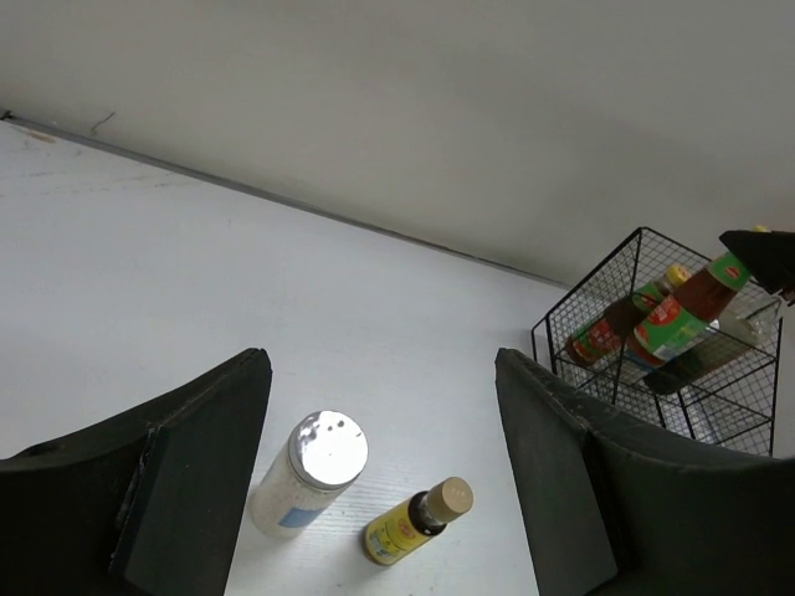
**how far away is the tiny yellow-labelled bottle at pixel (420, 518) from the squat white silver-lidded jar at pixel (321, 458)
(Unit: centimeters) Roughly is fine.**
The distance of the squat white silver-lidded jar at pixel (321, 458) from the tiny yellow-labelled bottle at pixel (420, 518) is about 10 cm.

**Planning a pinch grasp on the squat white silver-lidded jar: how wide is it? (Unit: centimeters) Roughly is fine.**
Width-wise, the squat white silver-lidded jar comes in at 5 cm.

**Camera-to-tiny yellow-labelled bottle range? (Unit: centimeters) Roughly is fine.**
The camera depth at the tiny yellow-labelled bottle is 38 cm.

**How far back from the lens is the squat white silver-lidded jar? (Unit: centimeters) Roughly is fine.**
From the lens, the squat white silver-lidded jar is about 34 cm away.

